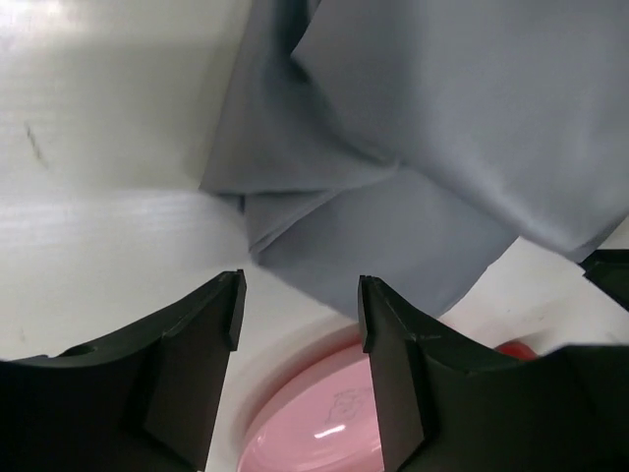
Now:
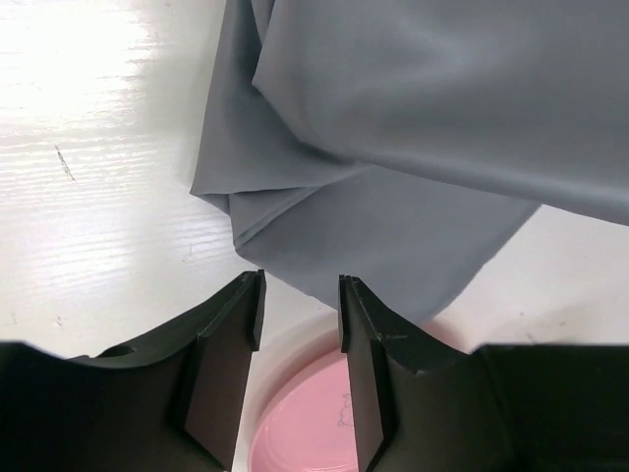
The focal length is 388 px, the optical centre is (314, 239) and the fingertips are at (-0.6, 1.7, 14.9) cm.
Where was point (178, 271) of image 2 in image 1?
[175, 275]
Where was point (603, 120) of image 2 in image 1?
out of view
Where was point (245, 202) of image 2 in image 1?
[264, 203]
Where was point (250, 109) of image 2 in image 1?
[284, 92]
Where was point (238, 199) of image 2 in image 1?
[256, 199]
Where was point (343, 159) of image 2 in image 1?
[383, 160]
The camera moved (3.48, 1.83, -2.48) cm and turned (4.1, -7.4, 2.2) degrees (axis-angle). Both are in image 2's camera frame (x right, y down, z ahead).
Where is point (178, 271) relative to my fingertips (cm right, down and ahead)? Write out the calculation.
In image 1: (175, 275)
Lens distortion: small
Corrected for the turn = (175, 275) rotated by (-4.1, 7.4, -2.2) degrees = (230, 306)
Disparity in x = 230 - 178 = 52 px
Pixels from centre = 230 - 314 = -84 px
Depth = (focal length * move right - pixels from centre * move ahead) / disparity = (388 * 3.48 - (-84) * (-2.48)) / 52 = (1350.24 - 208.32) / 52 = 1141.92 / 52 = 22.0 cm
Right of the camera = (x - centre x) * depth / focal length = (178 - 314) * 22.0 / 388 = -7.7 cm
Down from the camera = (y - centre y) * depth / focal length = (271 - 239) * 22.0 / 388 = 1.8 cm
Offset = (right, down, depth) - fingertips = (-7.7, 1.8, 22.0) - (-0.6, 1.7, 14.9) = (-7.1, 0.1, 7.1) cm
Between the fingers? no
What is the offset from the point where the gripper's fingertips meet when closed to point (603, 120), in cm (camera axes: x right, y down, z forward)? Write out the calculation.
In image 1: out of view, so can't triangulate
Depth ≈ 17.8 cm
Right of the camera ≈ 13.5 cm
Down from the camera ≈ -5.6 cm
Offset = (right, down, depth) - fingertips = (13.5, -5.6, 17.8) - (-0.6, 1.7, 14.9) = (14.1, -7.3, 2.9) cm
Between the fingers? no
